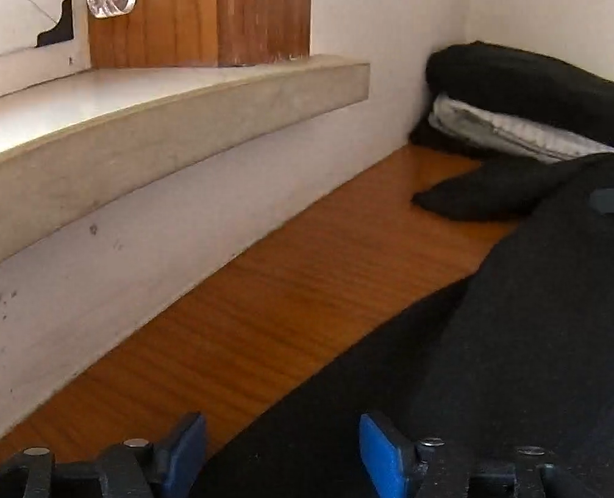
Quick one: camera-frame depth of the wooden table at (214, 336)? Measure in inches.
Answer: 8.3 inches
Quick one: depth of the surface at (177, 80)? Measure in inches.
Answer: 6.8 inches
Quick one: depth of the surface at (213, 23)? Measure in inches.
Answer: 7.7 inches
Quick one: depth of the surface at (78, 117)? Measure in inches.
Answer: 4.7 inches
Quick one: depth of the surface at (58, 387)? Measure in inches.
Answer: 6.7 inches
